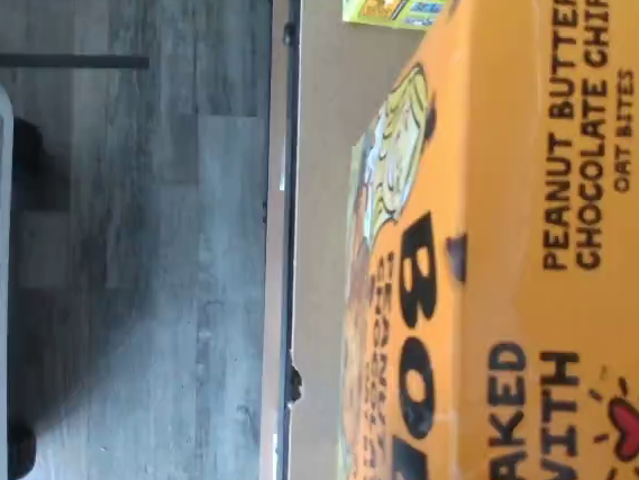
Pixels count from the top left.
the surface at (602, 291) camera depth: 11 centimetres.
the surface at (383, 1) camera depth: 24 centimetres.
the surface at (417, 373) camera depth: 13 centimetres.
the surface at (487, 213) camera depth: 11 centimetres.
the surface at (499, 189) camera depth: 11 centimetres.
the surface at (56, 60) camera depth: 98 centimetres.
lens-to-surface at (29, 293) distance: 95 centimetres.
